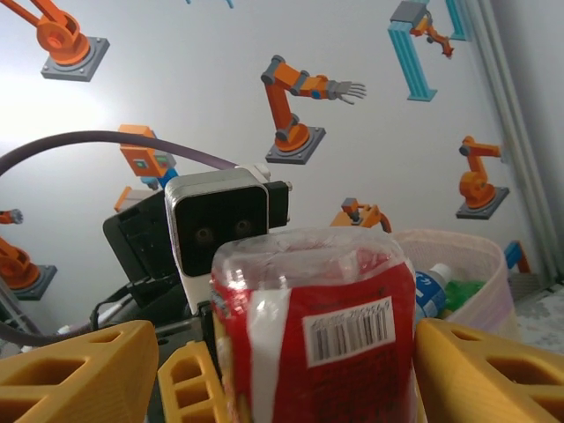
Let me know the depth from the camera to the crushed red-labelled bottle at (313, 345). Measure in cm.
About 7.8 cm.
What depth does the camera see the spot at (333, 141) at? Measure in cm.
About 66.8 cm.
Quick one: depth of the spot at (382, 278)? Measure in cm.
About 8.4 cm.
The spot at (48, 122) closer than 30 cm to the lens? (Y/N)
N.
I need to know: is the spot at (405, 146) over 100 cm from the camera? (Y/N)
N.
